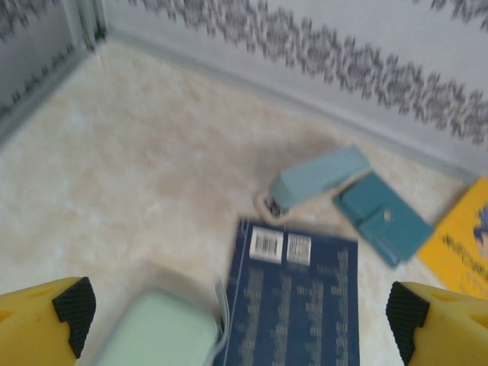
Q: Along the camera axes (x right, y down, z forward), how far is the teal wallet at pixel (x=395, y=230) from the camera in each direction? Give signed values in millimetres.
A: 185, 53, 352
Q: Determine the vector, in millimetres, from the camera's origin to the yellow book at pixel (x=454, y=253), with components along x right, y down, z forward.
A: 263, 83, 361
